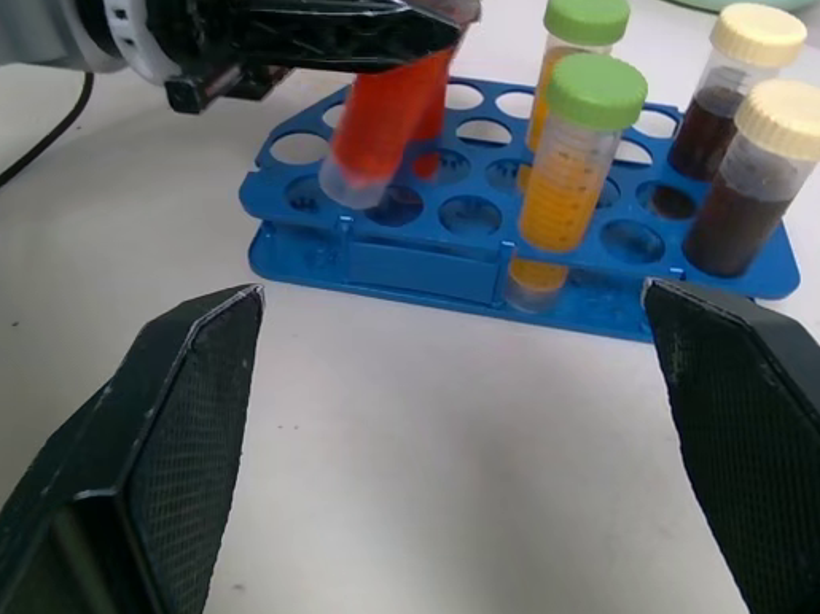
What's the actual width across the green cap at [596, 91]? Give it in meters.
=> about 0.031 m
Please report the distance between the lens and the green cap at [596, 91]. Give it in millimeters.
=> about 212 mm
